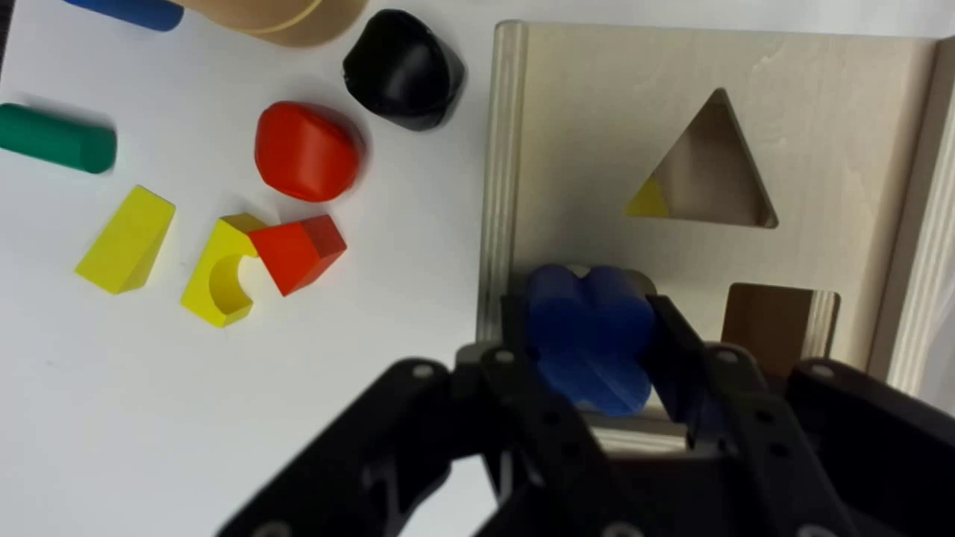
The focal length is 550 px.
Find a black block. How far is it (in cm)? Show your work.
Pixel: (403, 71)
Endpoints: (357, 41), (455, 104)
Span in pixels = √((455 - 357)² + (104 - 41)²) = 117 px
Real span ≈ 5.6 cm
Distance from the camera = focal length · real span / span in pixels = 550 · 5.6 / 117 = 26.3 cm
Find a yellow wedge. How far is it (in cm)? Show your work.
Pixel: (127, 239)
Endpoints: (102, 289), (159, 197)
Span in pixels = √((159 - 102)² + (289 - 197)²) = 108 px
Real span ≈ 6.5 cm
Distance from the camera = focal length · real span / span in pixels = 550 · 6.5 / 108 = 33.1 cm
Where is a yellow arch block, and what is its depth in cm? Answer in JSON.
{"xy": [217, 277], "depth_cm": 32.7}
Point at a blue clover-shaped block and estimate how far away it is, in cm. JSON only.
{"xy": [589, 358], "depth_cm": 15.3}
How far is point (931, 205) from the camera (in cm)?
16.1
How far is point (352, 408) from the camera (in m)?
0.107
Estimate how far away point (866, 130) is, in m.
0.169
